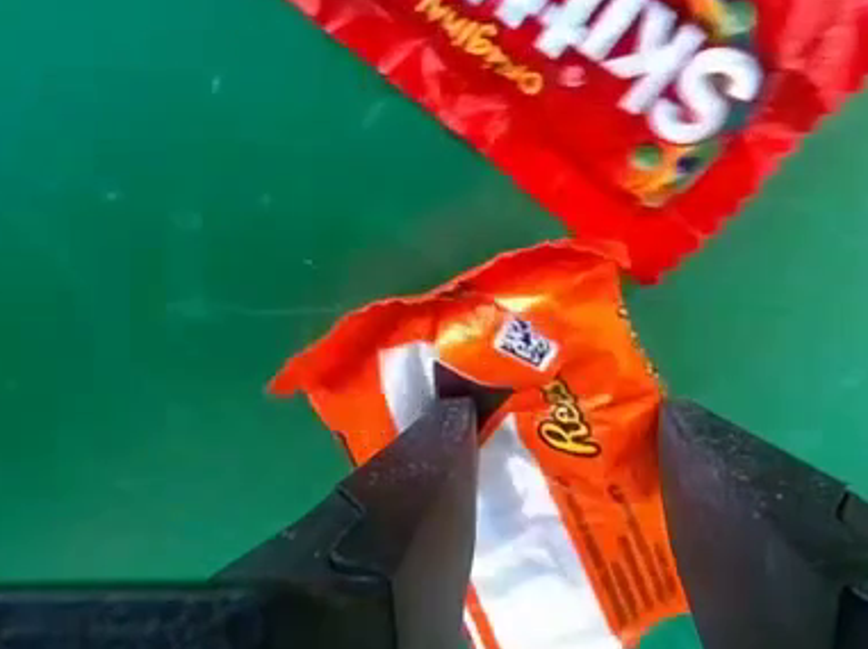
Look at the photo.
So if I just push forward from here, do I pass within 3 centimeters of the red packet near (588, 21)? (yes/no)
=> No
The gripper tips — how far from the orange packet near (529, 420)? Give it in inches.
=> ~0.4 inches
